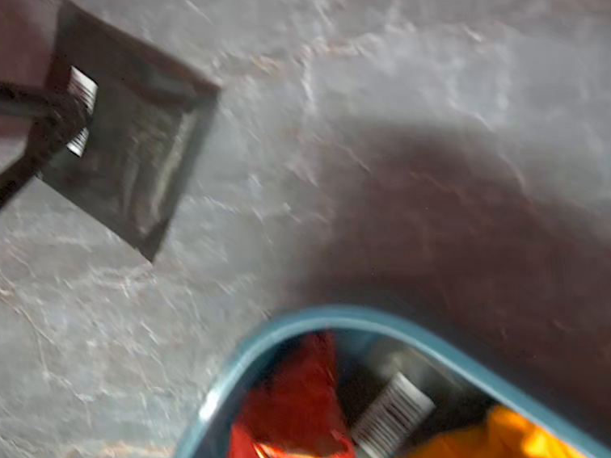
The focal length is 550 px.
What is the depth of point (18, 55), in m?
0.271
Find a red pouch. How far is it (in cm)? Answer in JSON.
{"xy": [292, 447], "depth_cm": 19.3}
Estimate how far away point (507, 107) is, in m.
0.192
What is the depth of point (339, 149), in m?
0.217
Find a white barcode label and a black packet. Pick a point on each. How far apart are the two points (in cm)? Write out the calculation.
White barcode label: at (399, 407), depth ≈ 22.1 cm
Black packet: at (124, 168), depth ≈ 25.8 cm
Difference across the image ≈ 15.2 cm
Depth difference = 25.8 − 22.1 = 3.7 cm
Total distance = √(difference across the image² + depth difference²) = √(15.2² + 3.7²) = 15.6 cm
